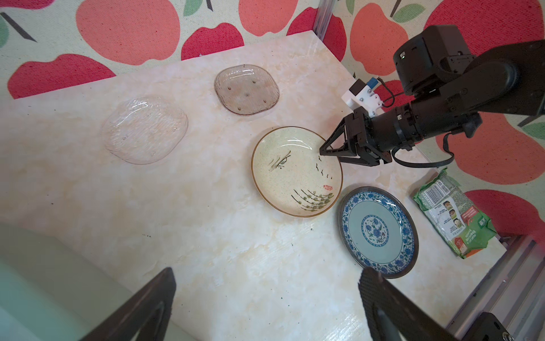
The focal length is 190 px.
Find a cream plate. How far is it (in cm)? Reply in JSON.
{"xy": [294, 171], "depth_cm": 39.5}
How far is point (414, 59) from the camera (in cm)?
25.1
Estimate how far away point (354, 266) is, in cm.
33.3
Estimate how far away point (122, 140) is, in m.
0.371
